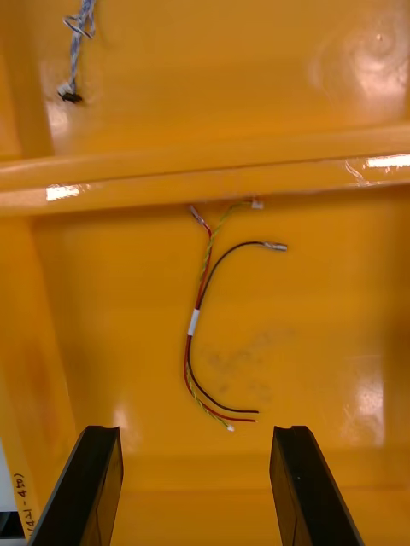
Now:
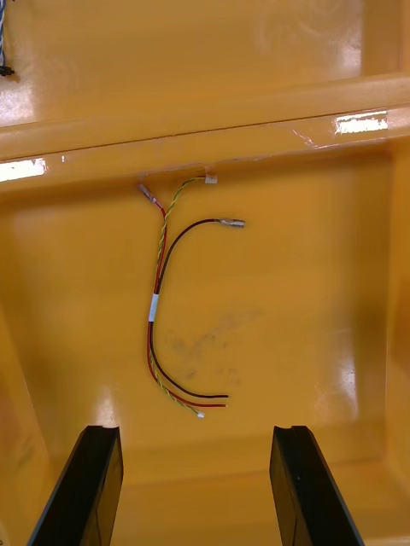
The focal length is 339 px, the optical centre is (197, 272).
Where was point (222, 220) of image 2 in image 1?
[265, 243]
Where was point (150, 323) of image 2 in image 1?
[189, 337]
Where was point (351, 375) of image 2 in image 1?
[381, 400]
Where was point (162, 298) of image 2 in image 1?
[202, 313]
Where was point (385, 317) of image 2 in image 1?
out of view
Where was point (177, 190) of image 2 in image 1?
[224, 213]
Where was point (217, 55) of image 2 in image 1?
[271, 90]
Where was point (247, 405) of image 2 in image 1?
[276, 422]
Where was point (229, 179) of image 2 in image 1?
[274, 205]
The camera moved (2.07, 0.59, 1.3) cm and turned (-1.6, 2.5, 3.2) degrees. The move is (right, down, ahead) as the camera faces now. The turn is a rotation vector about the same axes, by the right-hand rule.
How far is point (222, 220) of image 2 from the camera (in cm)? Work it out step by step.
Match in image 1: (265, 243)
Lens distortion: small
With the camera's turn undone = (265, 243) rotated by (1.6, -2.5, -3.2) degrees = (248, 230)
Parallax in x = 248 − 222 = 26 px
Pixels from centre = 248 − 197 = 51 px
Depth = (focal length × move right − pixels from centre × move ahead) / parallax = (339 × 2.07 − 51 × 1.3) / 26 = (701.73 − 66.3) / 26 = 635.43 / 26 = 24.4 cm
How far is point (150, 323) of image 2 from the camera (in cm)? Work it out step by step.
Match in image 1: (189, 337)
Lens distortion: small
With the camera's turn undone = (189, 337) rotated by (1.6, -2.5, -3.2) degrees = (178, 328)
Parallax in x = 178 − 150 = 28 px
Pixels from centre = 178 − 197 = -19 px
Depth = (focal length × move right − pixels from centre × move ahead) / parallax = (339 × 2.07 − (-19) × 1.3) / 28 = (701.73 − (-24.7)) / 28 = 726.43 / 28 = 25.9 cm
